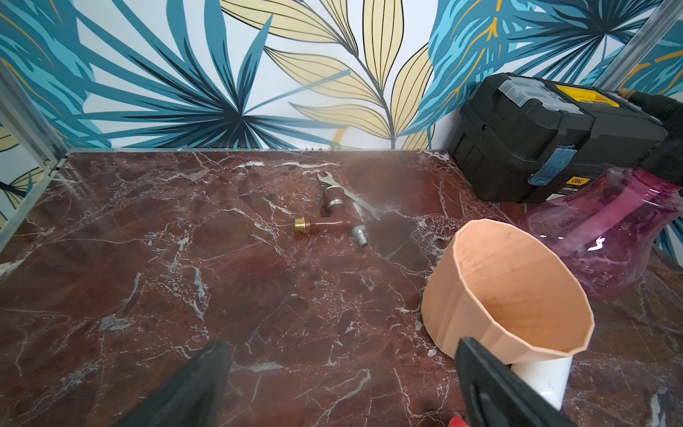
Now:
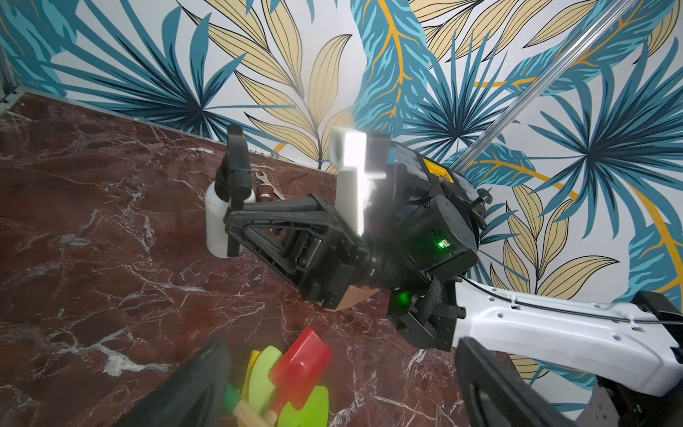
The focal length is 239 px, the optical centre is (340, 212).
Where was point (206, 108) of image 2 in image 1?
[245, 111]
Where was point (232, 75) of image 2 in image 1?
[262, 55]
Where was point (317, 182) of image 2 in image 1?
[395, 165]
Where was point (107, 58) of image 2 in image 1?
[129, 86]
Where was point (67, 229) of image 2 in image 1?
[107, 309]
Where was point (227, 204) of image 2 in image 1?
moved
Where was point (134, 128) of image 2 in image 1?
[176, 160]
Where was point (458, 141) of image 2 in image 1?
[606, 41]
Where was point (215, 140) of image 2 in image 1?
[264, 149]
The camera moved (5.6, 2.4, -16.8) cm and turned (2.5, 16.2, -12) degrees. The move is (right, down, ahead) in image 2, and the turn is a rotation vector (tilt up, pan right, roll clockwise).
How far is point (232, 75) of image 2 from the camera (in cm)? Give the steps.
Match in image 1: (262, 55)
Lens distortion: small, but non-square pixels can throw off triangulation
Depth by eye ≈ 53.8 cm
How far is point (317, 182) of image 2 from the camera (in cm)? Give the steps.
Match in image 1: (395, 165)
Lens distortion: small
Corrected for the turn = (395, 165) rotated by (-2.5, -16.2, 12) degrees = (334, 182)
Disparity in x = 334 - 317 = 17 px
Pixels from centre = 334 - 340 = -6 px
Depth = (focal length · move right - pixels from centre · move ahead) / disparity = (239 · 5.6 - (-6) · (-16.8)) / 17 = (1338.4 - 100.8) / 17 = 1237.6 / 17 = 72.8 cm
